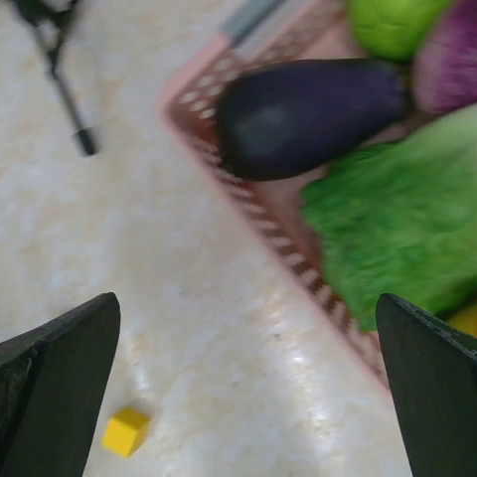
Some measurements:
Question: In the camera frame (x forward, y left, z up), what are the coordinates of the dark eggplant if the origin is placed at the point where the gripper's fingertips meet? Use millimetres.
Answer: (110, -31, 101)

